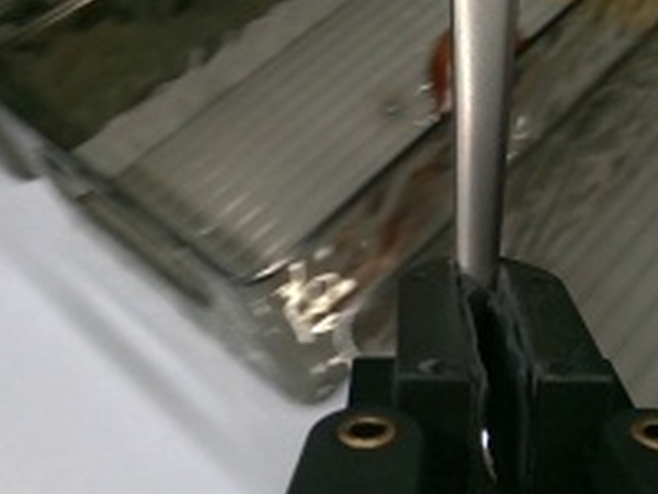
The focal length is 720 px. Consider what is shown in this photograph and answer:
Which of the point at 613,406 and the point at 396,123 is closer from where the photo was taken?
the point at 613,406

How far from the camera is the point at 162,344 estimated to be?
0.880 ft

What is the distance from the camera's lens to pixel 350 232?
0.200 m

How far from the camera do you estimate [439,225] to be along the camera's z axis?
24.1 cm

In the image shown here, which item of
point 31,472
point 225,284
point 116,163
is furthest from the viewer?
point 116,163

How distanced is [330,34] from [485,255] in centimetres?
29.4

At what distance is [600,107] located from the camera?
0.719 feet

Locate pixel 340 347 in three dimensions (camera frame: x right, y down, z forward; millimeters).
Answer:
(4, 32, 231)

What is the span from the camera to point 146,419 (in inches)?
9.88

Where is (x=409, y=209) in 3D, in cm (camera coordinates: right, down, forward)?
(2.5, -1.2, 21.8)

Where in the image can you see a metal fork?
[485, 67]

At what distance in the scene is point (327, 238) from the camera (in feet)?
0.631

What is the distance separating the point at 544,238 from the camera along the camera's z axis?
247 mm

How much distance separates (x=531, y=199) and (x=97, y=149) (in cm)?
20.5

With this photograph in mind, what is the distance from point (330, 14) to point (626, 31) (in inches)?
6.25

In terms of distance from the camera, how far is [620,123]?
0.791ft

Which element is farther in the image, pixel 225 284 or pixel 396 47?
pixel 396 47

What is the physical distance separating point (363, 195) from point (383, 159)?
0.371 ft
